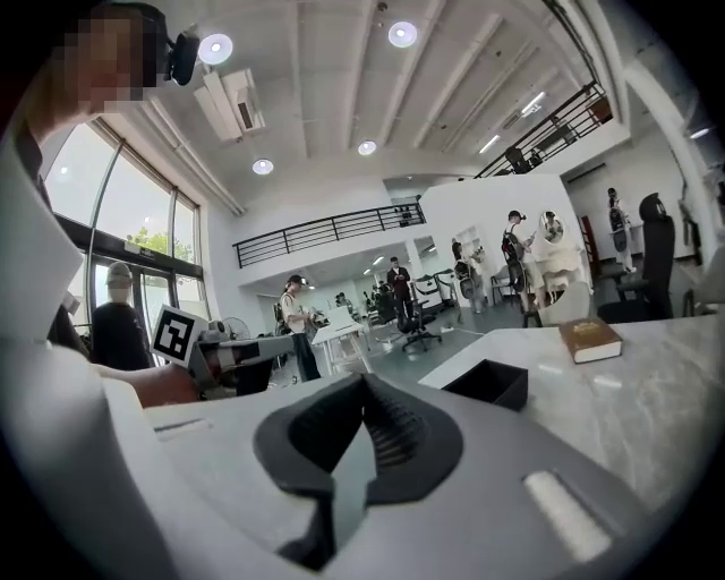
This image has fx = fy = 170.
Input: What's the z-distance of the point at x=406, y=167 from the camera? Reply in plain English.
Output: 579 cm.
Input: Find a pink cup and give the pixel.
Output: I don't see any pink cup in this image.
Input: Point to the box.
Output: x=487, y=384
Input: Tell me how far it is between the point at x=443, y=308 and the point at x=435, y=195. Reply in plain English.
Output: Straight line: 342 cm.
